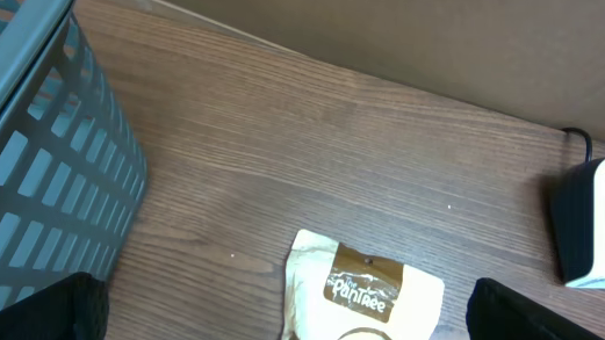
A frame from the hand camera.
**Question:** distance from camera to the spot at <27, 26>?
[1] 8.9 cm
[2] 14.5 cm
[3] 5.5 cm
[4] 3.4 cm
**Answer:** 2

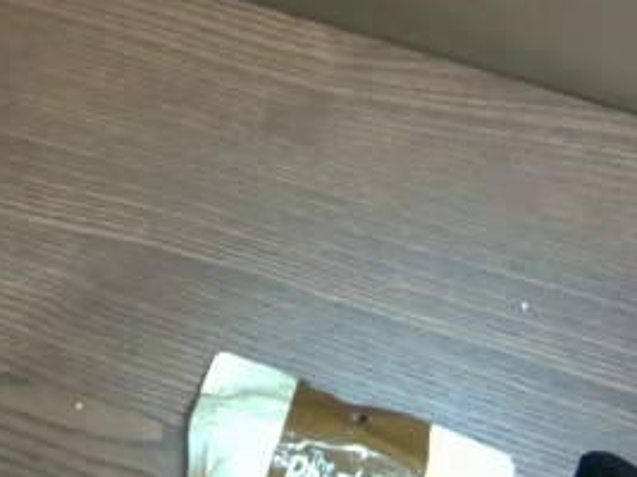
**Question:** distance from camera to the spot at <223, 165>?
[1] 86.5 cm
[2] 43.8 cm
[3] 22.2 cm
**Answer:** 2

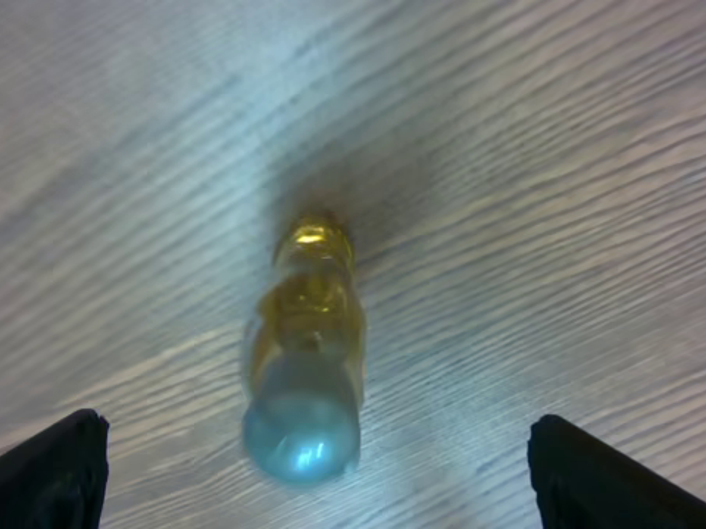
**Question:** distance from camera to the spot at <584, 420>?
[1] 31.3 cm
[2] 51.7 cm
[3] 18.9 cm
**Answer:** 1

